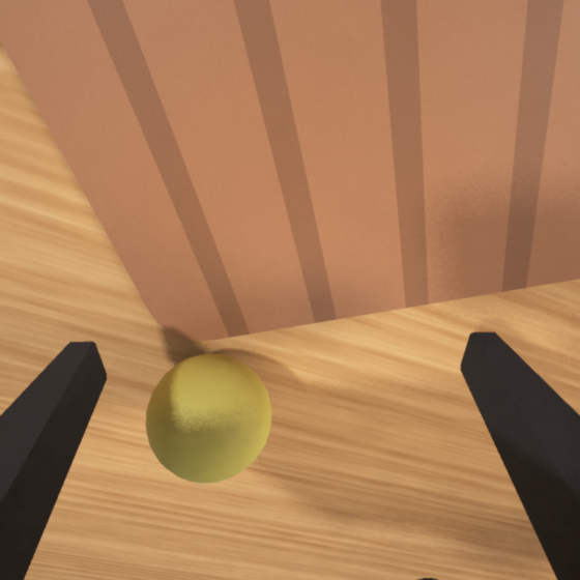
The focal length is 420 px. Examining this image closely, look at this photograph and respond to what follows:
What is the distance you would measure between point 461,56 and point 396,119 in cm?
1.8

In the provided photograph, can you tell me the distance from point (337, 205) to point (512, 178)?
0.150 ft

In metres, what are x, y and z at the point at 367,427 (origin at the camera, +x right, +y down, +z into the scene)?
(0.032, 0.057, 0.174)

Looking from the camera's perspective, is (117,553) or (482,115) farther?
(117,553)

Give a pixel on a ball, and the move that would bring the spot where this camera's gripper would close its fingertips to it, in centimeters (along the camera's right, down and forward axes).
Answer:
(208,418), offset (-2.1, 1.8, 0.2)

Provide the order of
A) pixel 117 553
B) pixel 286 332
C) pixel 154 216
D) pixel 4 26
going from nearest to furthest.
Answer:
pixel 4 26 < pixel 154 216 < pixel 286 332 < pixel 117 553

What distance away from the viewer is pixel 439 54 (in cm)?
9.3

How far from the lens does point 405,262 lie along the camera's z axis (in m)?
0.125

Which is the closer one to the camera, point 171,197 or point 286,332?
point 171,197

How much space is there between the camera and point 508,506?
213 mm

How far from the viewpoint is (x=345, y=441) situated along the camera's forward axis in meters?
0.181

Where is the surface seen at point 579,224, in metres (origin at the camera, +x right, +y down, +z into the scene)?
(0.081, -0.018, 0.117)

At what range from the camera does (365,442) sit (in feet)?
0.594

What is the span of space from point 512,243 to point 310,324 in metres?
0.066

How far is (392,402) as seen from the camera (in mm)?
165

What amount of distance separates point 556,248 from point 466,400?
0.230 ft

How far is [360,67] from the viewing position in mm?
94

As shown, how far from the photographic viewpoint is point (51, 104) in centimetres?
9.9
